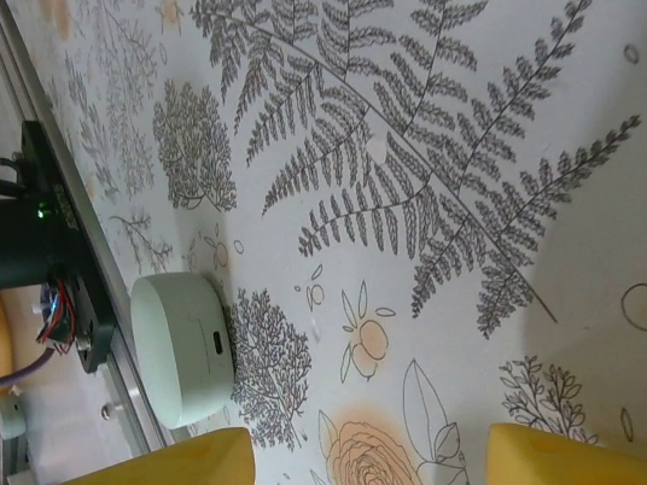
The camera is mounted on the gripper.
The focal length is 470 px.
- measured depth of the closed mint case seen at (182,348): 16.7cm
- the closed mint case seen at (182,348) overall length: 5.7cm
